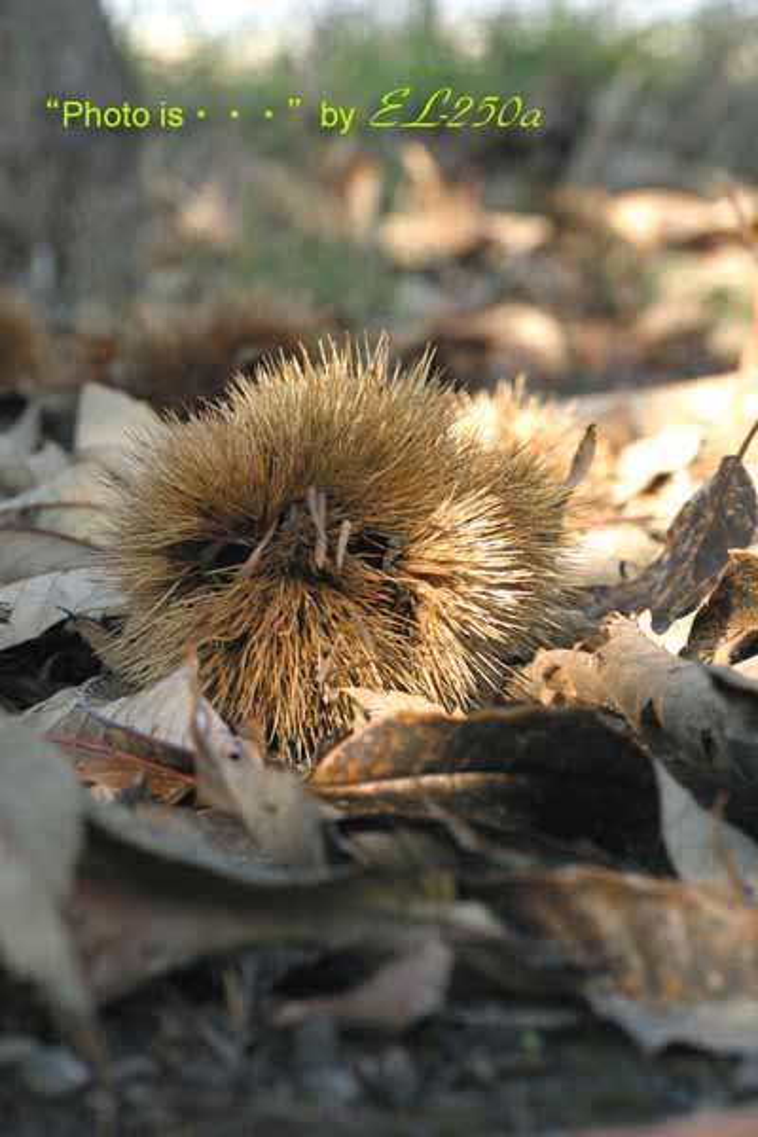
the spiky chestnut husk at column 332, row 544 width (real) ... 3.7 inches.
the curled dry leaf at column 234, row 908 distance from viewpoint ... 13.0 inches.
